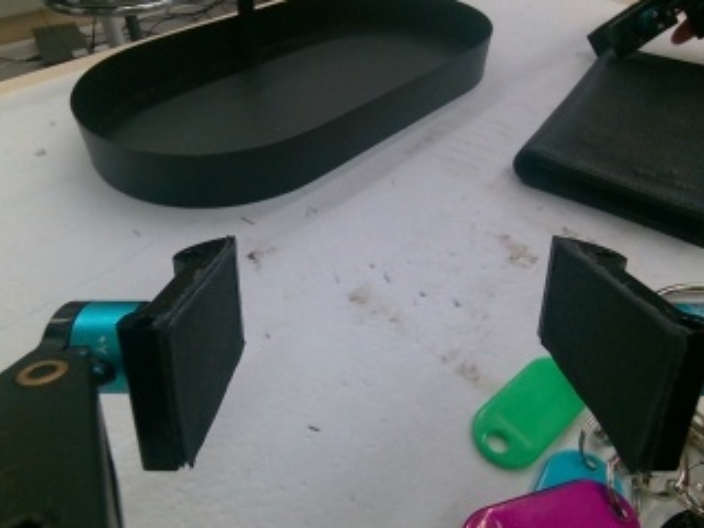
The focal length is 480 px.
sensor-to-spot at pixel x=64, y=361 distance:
6.9 cm
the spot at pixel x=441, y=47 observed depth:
37.8 cm
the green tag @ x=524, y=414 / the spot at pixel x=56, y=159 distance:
26.7 cm
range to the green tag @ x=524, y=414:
15.4 cm
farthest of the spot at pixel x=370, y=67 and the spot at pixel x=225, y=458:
the spot at pixel x=370, y=67
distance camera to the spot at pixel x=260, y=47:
35.9 cm
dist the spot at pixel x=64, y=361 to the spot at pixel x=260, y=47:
34.1 cm
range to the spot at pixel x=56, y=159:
26.2 cm
